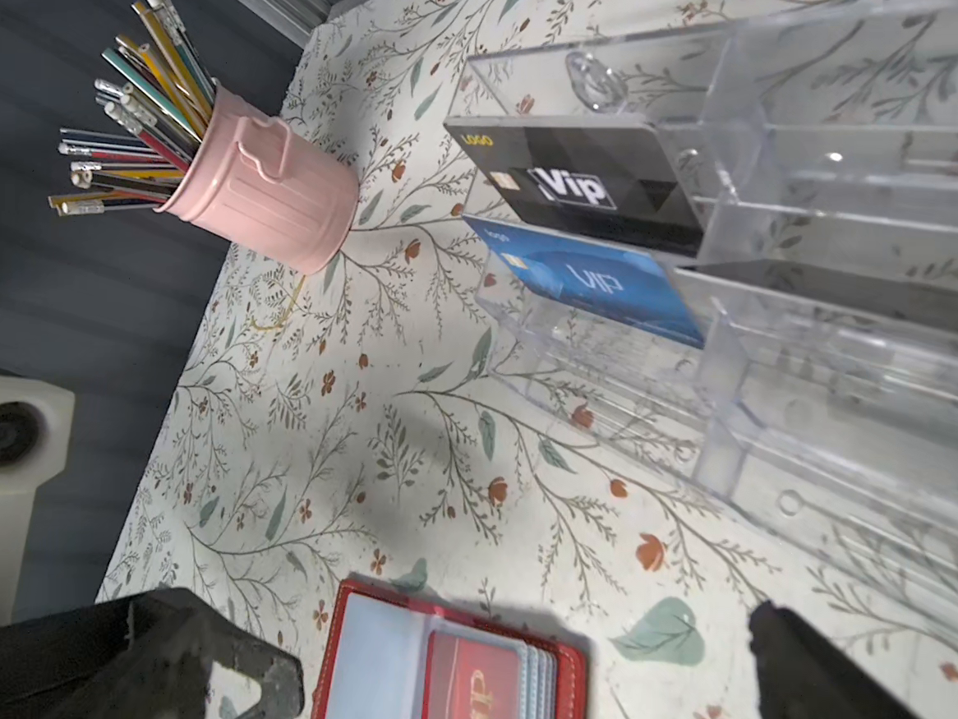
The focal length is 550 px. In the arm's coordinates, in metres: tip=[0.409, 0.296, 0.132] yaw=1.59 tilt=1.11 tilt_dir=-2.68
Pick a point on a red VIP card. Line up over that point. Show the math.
Red VIP card: pixel (473, 672)
Spot straight below the gripper: (736, 643)
Offset right in the picture ≈ -0.099 m
Offset up in the picture ≈ -0.010 m
Picture right, in the arm's axes = (cos(yaw), sin(yaw)) = (cos(1.59), sin(1.59)) = (-0.019, 1.000)
Picture up, in the arm's axes = (-sin(yaw), cos(yaw)) = (-1.000, -0.019)
Move = offset right × picture right + offset up × picture up = -0.099 × (-0.019, 1.000) + (-0.010) × (-1.000, -0.019) = (0.012, -0.099) m
New position = tip + move = (0.409, 0.296) + (0.012, -0.099) = (0.421, 0.197) m
Distance to move = √(0.012² + (-0.099)²) = 0.100 m
Already lined up (within 0.02 m)? 0.100 ≥ 0.02, so no
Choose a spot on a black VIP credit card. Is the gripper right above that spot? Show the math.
Black VIP credit card: pixel (588, 179)
Spot straight below the gripper: (736, 643)
Offset right in the picture ≈ 0.010 m, after correcting for the viewing angle (in raw pixels, the point is left of the landing spot)
Offset up in the picture ≈ 0.112 m
Picture right, in the arm's axes = (cos(yaw), sin(yaw)) = (cos(1.59), sin(1.59)) = (-0.019, 1.000)
Picture up, in the arm's axes = (-sin(yaw), cos(yaw)) = (-1.000, -0.019)
Move = offset right × picture right + offset up × picture up = 0.010 × (-0.019, 1.000) + 0.112 × (-1.000, -0.019) = (-0.112, 0.008) m
New position = tip + move = (0.409, 0.296) + (-0.112, 0.008) = (0.297, 0.304) m
Distance to move = √((-0.112)² + 0.008²) = 0.112 m
Lined up (within 0.02 m)? 0.112 ≥ 0.02, so no
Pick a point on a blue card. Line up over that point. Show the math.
Blue card: pixel (605, 278)
Spot straight below the gripper: (736, 643)
Offset right in the picture ≈ 0.002 m
Offset up in the picture ≈ 0.094 m
Picture right, in the arm's axes = (cos(yaw), sin(yaw)) = (cos(1.59), sin(1.59)) = (-0.019, 1.000)
Picture up, in the arm's axes = (-sin(yaw), cos(yaw)) = (-1.000, -0.019)
Move = offset right × picture right + offset up × picture up = 0.002 × (-0.019, 1.000) + 0.094 × (-1.000, -0.019) = (-0.094, 0.000) m
New position = tip + move = (0.409, 0.296) + (-0.094, 0.000) = (0.315, 0.296) m
Distance to move = √((-0.094)² + 0.000²) = 0.094 m
Already lined up (within 0.02 m)? 0.094 ≥ 0.02, so no
